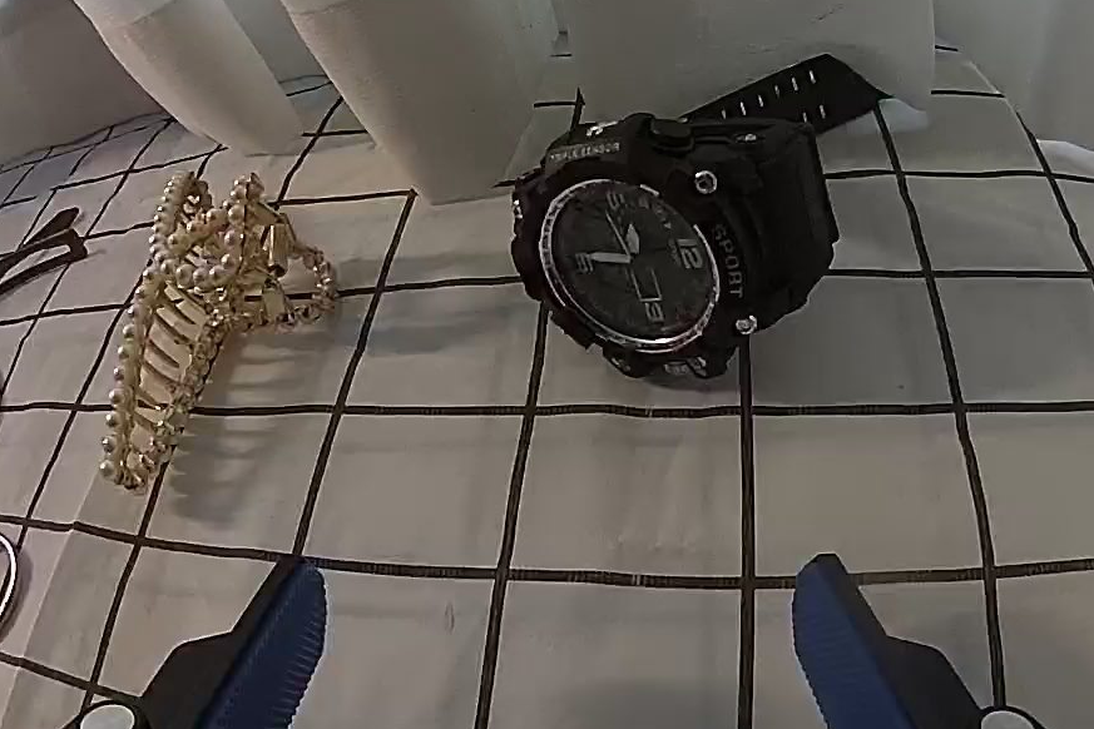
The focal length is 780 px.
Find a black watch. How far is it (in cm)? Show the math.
Location: (663, 242)
Edges: (680, 120), (745, 338)
Apparent size = √((745 - 680)² + (338 - 120)²) = 227 px
Actual size ≈ 4.3 cm
Distance = focal length · actual size / apparent size = 780 · 4.3 / 227 = 14.8 cm
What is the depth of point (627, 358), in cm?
16.1
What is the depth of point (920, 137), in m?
0.20
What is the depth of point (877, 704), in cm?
8.2
